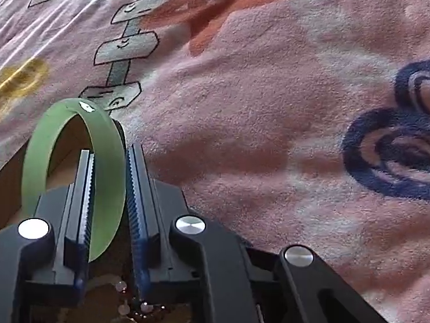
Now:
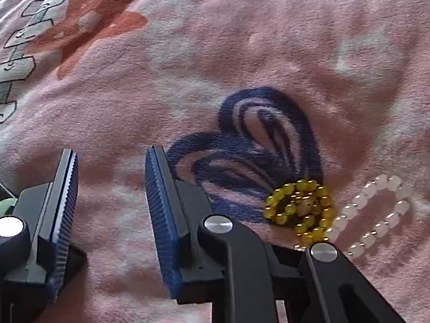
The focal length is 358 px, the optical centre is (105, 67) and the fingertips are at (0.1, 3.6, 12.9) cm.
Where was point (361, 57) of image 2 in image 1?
out of view
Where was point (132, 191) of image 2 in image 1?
[311, 178]
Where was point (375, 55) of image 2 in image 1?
out of view
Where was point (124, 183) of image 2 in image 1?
[301, 170]
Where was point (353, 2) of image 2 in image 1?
out of view
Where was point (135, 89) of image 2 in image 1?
[296, 64]
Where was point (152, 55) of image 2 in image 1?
[307, 27]
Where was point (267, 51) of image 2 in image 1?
[425, 24]
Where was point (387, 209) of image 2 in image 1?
out of view
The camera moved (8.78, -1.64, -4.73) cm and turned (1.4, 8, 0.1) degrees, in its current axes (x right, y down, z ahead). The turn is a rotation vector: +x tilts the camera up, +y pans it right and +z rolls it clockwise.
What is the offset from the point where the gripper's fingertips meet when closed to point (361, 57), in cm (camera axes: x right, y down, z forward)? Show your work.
Same point in image 1: out of view, so can't triangulate
Estimated depth ≈ 22.4 cm
Right of the camera ≈ 19.8 cm
Down from the camera ≈ -0.8 cm
Offset = (right, down, depth) - fingertips = (19.8, -0.8, 22.4) - (0.1, 3.6, 12.9) = (19.7, -4.4, 9.5) cm
Would the fingertips close on that exact spot? no
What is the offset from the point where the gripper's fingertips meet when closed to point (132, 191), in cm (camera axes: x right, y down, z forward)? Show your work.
Same point in image 1: (311, 178)
Lens distortion: too large to triangulate
Estimated depth ≈ 26.5 cm
Right of the camera ≈ 2.1 cm
Down from the camera ≈ 9.6 cm
Offset = (right, down, depth) - fingertips = (2.1, 9.6, 26.5) - (0.1, 3.6, 12.9) = (2.0, 6.0, 13.6) cm
Would the fingertips close on that exact spot? no
